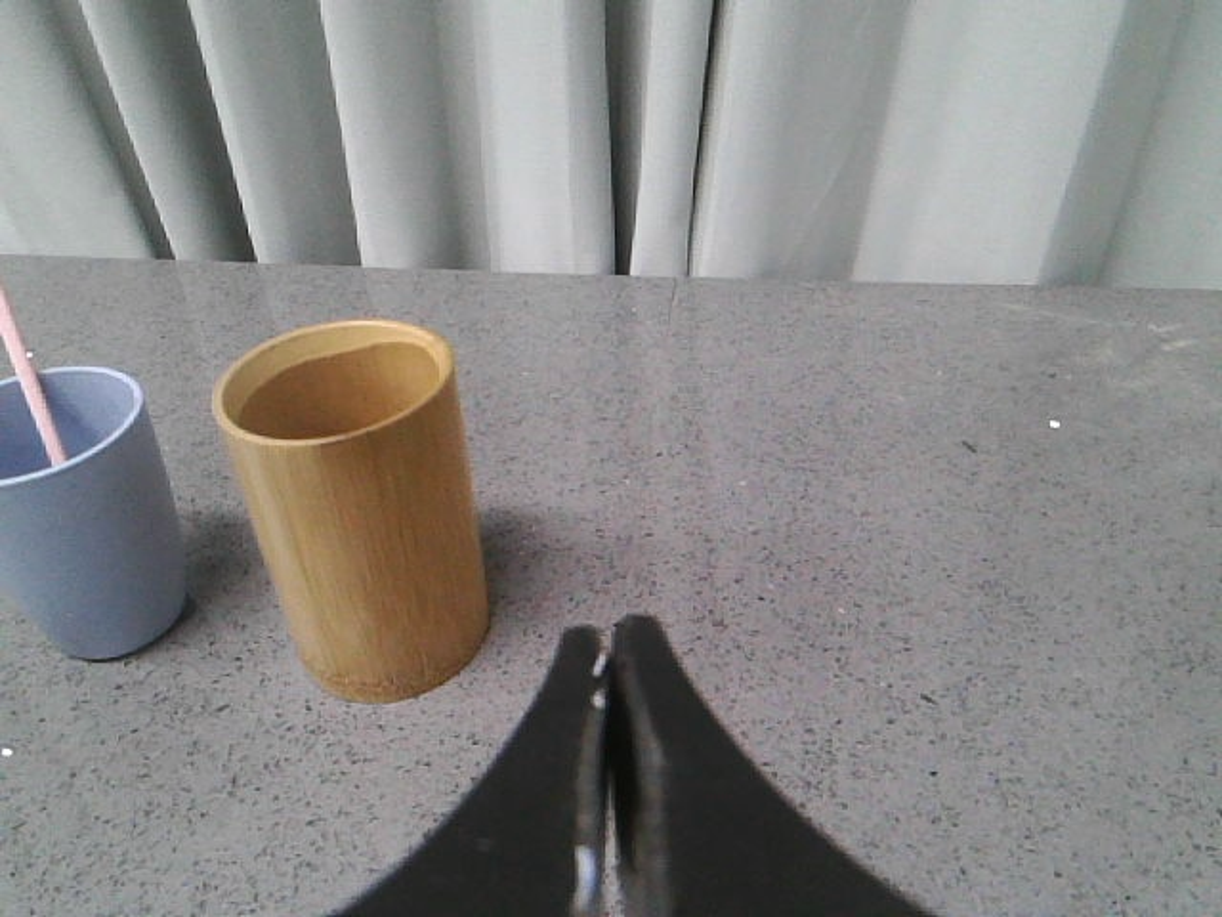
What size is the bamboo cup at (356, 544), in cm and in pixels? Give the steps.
Real size ≈ 14.6 cm
Endpoints: (324, 326), (380, 702)
Size in the image = √((380 - 324)² + (702 - 326)²) = 380 px
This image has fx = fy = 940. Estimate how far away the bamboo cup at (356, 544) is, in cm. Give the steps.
Depth = focal length × real size / size in the image = 940 × 14.6 / 380 = 36.1 cm
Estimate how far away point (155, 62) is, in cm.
64.3
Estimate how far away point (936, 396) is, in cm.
53.6
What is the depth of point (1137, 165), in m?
0.624
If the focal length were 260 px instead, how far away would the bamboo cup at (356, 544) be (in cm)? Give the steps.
Depth = focal length × real size / size in the image = 260 × 14.6 / 380 = 10.0 cm
